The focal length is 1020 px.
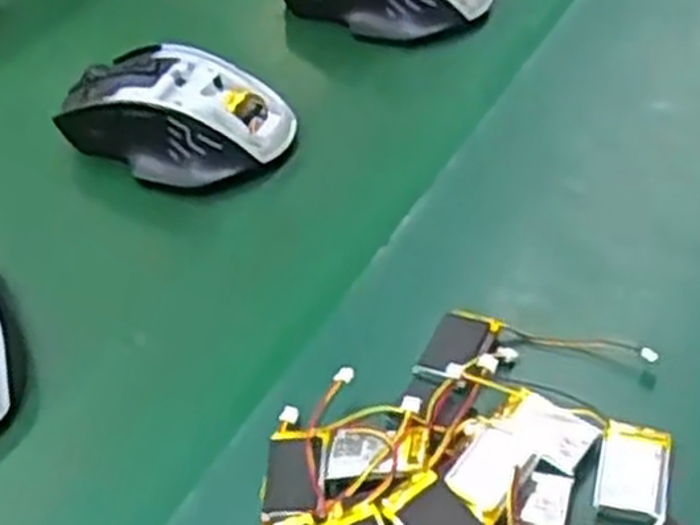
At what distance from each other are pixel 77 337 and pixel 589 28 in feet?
0.955

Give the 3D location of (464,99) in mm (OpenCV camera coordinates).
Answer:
(56, -80, 501)

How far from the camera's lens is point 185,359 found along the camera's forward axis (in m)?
0.394

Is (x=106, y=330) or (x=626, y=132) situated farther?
(x=626, y=132)

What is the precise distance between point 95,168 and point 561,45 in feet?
0.767

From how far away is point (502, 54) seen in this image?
519mm

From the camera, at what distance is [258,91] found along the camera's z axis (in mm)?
475

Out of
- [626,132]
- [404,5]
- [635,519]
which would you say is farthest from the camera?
[404,5]

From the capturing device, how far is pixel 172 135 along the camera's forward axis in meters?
0.452

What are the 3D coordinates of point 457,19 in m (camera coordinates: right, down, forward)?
(0.055, -0.125, 0.519)

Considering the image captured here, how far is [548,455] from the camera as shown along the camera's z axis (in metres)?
0.323

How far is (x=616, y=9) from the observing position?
1.688ft

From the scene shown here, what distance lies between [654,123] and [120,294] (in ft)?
0.797

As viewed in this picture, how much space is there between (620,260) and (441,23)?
0.183 m

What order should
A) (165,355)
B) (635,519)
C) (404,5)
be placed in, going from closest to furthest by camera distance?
(635,519), (165,355), (404,5)

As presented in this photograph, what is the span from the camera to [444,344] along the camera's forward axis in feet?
1.181

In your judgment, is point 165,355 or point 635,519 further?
point 165,355

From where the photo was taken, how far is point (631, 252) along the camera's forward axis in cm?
39.7

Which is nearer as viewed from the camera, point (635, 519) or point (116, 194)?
point (635, 519)

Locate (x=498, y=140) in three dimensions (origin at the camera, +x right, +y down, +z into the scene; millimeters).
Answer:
(64, -53, 439)

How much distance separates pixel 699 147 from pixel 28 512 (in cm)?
30.7

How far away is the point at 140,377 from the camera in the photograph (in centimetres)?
38.9

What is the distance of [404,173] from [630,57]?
0.405 ft
